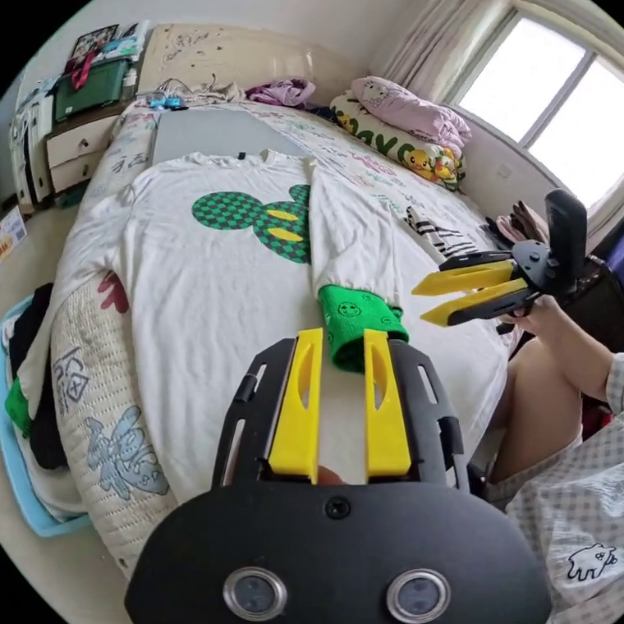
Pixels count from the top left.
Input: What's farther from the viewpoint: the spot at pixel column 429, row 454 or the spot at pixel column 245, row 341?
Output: The spot at pixel column 245, row 341.
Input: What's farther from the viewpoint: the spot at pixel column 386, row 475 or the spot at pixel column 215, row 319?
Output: The spot at pixel column 215, row 319.
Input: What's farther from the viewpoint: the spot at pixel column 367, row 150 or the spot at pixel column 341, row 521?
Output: The spot at pixel column 367, row 150.
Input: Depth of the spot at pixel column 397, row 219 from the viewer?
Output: Around 54.6 cm.
